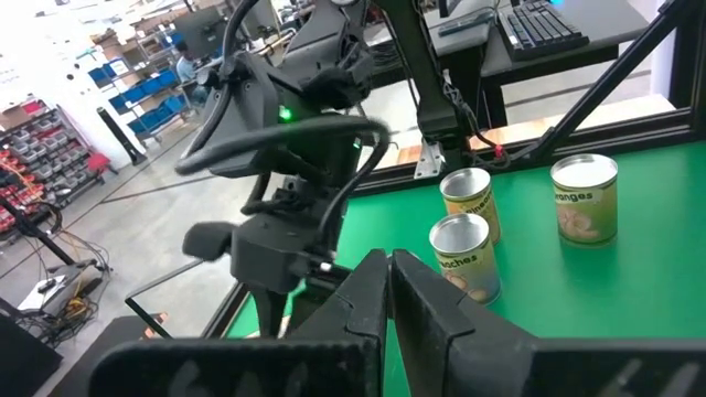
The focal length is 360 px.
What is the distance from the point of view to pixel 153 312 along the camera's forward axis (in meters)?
2.21

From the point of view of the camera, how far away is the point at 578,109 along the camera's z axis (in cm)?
59.8

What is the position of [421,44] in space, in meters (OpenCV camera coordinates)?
(0.094, -0.224, 0.507)

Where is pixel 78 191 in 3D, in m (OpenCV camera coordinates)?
(-3.689, -0.136, 4.707)

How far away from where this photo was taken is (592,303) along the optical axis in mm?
384

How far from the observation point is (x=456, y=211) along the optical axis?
1.585ft

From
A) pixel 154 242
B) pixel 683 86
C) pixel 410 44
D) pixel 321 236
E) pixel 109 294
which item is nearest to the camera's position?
pixel 321 236

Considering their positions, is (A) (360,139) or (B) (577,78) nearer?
(A) (360,139)

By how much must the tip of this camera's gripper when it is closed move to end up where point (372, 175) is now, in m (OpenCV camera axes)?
(0.025, -0.075, 0.674)

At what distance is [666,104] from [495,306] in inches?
20.43

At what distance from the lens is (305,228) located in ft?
0.86

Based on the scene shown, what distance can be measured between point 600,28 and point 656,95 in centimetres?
29.6

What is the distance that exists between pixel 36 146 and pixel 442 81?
223.71 inches

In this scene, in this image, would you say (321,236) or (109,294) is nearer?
(321,236)

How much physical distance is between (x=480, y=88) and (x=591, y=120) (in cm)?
32.8

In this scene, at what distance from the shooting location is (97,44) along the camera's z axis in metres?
4.64

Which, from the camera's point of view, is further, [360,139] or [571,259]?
[571,259]

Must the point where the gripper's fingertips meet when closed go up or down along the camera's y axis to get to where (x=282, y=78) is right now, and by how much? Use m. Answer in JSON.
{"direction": "up", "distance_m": 0.108}

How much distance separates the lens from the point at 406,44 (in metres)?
0.51

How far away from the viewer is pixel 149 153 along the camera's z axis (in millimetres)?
5264

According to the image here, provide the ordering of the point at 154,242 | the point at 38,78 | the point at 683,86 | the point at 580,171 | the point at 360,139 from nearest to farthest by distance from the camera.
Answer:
the point at 360,139 < the point at 580,171 < the point at 683,86 < the point at 154,242 < the point at 38,78

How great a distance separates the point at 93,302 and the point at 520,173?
3.07m

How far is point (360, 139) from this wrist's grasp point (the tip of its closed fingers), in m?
0.20

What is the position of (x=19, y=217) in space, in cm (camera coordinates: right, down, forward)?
(-243.8, 11.8, 256.1)

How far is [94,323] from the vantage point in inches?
92.67

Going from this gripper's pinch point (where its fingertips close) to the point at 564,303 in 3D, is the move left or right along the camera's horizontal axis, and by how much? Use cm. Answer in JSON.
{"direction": "right", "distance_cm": 22.2}

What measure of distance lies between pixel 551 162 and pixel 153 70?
575.4cm
